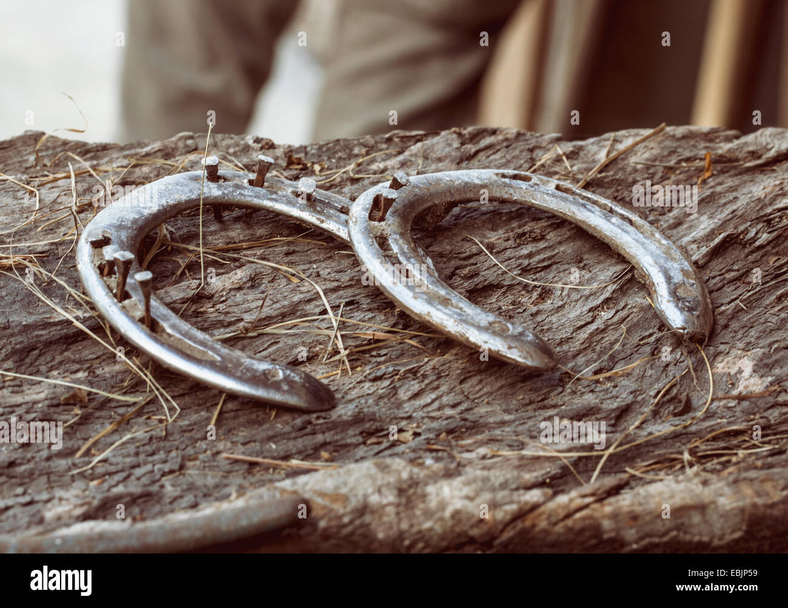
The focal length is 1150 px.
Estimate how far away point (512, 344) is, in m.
0.398
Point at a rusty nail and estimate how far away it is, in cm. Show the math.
Pixel: (146, 290)
Endpoints: (143, 270), (149, 328)
Apparent size = √((149 − 143)² + (328 − 270)²) = 58 px
Real size ≈ 2.0 cm
Depth = focal length × real size ÷ apparent size = 1150 × 2.0 ÷ 58 = 39.7 cm
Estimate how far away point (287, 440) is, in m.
0.396
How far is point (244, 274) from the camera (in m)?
0.454
